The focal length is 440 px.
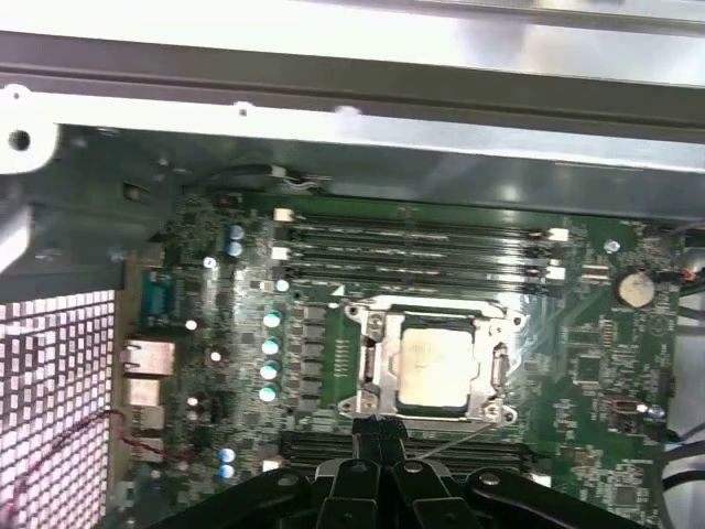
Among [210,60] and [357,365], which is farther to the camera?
[357,365]

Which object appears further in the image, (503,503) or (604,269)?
(604,269)

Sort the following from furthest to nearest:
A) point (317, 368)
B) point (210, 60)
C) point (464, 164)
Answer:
point (317, 368) > point (464, 164) > point (210, 60)

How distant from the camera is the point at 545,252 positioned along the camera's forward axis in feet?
0.788

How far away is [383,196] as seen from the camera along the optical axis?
0.236 meters

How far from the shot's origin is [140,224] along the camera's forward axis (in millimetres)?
176

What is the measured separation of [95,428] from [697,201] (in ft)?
0.967

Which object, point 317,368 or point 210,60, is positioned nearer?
point 210,60

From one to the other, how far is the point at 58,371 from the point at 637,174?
23.1 centimetres

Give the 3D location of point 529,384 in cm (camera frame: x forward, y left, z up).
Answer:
(25.5, -10.4, -6.7)

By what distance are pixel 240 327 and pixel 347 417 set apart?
80 mm

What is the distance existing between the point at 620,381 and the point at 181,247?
0.883 ft

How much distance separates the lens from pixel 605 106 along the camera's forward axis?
0.323 ft

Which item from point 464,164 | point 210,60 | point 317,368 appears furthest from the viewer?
point 317,368

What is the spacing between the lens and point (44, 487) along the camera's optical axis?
0.548 ft

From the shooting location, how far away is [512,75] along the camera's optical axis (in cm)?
9.8

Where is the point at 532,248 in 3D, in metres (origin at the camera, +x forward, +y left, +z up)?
(0.248, -0.103, 0.012)

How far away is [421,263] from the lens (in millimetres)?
249

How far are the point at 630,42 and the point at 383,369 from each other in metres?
0.254

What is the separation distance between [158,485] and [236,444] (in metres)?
0.050

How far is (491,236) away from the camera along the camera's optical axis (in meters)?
0.249

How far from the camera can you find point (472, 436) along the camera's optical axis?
0.253m

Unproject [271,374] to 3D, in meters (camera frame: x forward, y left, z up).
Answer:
(0.243, 0.045, -0.058)
